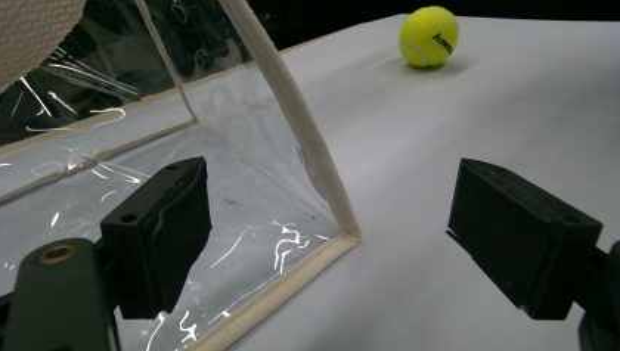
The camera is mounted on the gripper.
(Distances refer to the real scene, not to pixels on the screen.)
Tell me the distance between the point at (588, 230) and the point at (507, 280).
2.2 centimetres
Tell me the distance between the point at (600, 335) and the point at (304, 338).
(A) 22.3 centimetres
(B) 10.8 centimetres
(B) 10.8 centimetres
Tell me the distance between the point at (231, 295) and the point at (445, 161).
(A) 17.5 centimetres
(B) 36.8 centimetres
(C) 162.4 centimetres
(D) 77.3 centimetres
(A) 17.5 centimetres
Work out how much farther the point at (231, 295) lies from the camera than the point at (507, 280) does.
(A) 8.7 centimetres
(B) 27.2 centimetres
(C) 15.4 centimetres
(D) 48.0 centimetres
(A) 8.7 centimetres
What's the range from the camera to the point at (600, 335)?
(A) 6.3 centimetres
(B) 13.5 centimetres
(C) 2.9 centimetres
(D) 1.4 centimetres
(A) 6.3 centimetres
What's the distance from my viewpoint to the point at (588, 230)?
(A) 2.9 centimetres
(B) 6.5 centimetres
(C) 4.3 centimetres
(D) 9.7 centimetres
(B) 6.5 centimetres
